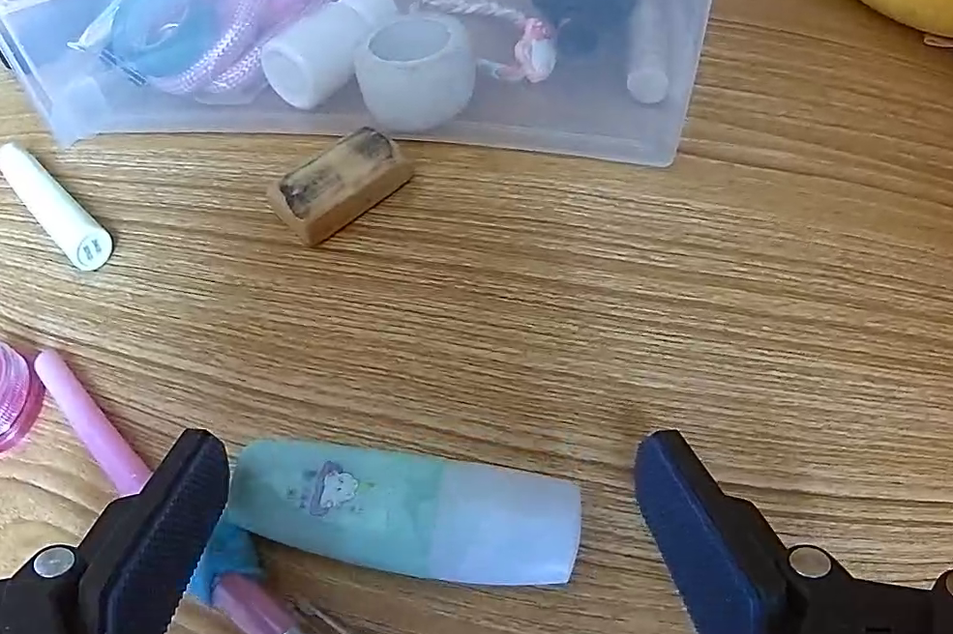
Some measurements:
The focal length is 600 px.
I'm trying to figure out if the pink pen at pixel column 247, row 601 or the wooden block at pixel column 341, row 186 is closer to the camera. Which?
The pink pen is in front.

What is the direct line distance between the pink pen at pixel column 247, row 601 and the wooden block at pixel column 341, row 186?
About 113 mm, straight-line.

